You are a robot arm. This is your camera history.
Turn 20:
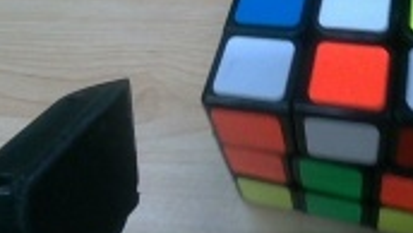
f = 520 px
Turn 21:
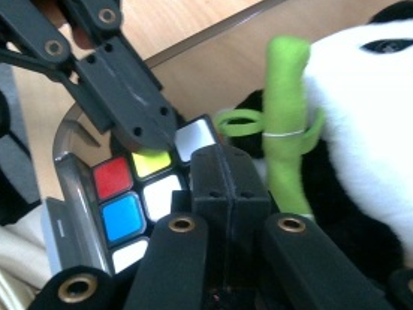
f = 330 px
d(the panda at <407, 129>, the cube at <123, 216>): 11.7cm.
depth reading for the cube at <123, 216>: 11.3cm.
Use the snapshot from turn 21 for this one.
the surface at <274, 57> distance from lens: 13.3cm.
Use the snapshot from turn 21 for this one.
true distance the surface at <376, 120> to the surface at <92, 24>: 11.9cm.
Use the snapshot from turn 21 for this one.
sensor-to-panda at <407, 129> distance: 13.5cm.
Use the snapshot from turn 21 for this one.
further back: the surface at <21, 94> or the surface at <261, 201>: The surface at <21, 94>.
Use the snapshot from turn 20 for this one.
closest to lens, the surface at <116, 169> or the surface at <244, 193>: The surface at <116, 169>.
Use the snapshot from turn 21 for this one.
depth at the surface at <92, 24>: 11.5cm.
